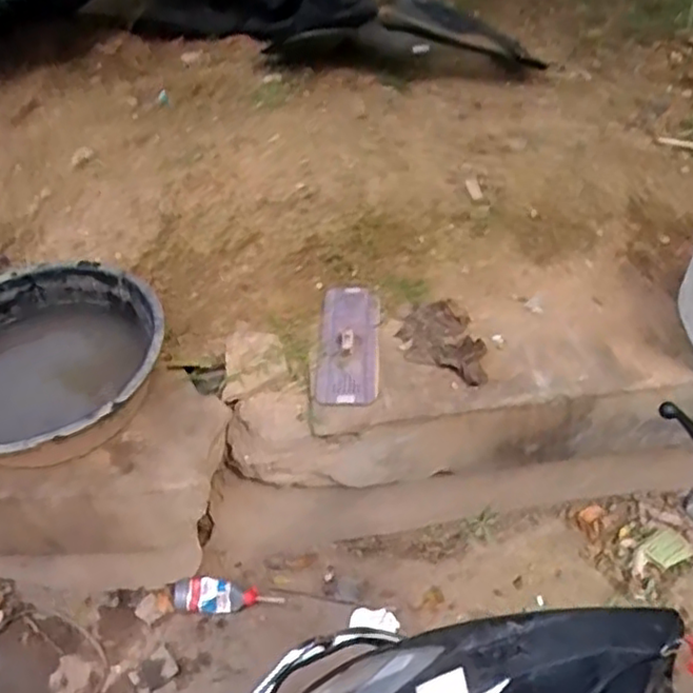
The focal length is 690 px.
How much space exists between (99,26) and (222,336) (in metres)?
1.019

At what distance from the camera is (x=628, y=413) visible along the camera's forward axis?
136.6cm

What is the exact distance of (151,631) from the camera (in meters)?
1.487

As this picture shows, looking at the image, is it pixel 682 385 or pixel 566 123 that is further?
pixel 566 123

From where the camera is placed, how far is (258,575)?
1.585 meters

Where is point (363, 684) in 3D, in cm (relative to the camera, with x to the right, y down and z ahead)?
(1.8, 34.3, 70.3)

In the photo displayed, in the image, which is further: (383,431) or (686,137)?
(686,137)

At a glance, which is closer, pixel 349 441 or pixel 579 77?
pixel 349 441

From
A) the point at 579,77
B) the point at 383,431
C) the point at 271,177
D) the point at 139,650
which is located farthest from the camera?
the point at 579,77

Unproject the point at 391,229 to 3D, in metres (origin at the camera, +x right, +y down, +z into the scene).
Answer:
(0.103, -0.269, 1.587)

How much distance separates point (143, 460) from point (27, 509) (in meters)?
0.217

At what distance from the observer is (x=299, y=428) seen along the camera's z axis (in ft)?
4.331

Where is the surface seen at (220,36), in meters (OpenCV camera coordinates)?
(-0.391, -0.964, 2.151)

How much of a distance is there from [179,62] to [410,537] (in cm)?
146.2

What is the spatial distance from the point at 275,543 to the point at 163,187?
0.847 metres

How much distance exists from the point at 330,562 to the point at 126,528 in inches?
20.11

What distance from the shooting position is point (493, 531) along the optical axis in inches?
63.72

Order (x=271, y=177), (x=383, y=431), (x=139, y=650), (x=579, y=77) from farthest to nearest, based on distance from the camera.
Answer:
(x=579, y=77)
(x=271, y=177)
(x=139, y=650)
(x=383, y=431)

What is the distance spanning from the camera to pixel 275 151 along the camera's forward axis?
167.9 centimetres

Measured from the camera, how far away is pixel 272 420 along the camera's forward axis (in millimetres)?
1327

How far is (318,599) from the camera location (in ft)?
5.013

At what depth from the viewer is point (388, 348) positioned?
1409 mm

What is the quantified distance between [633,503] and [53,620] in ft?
4.431
